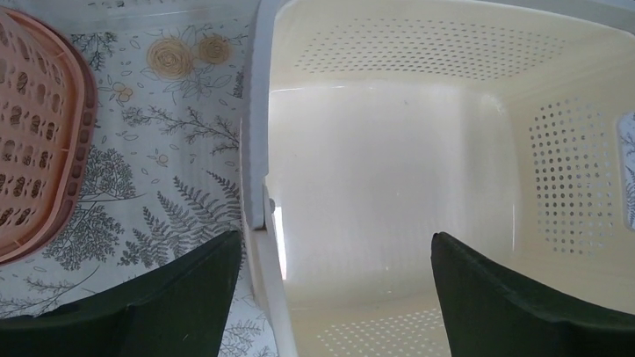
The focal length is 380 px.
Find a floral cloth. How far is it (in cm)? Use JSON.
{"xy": [158, 204], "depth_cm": 33.9}
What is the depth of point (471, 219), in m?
0.468
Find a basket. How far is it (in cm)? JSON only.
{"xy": [34, 102], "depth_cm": 25.6}
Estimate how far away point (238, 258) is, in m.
0.148
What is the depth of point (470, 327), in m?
0.106
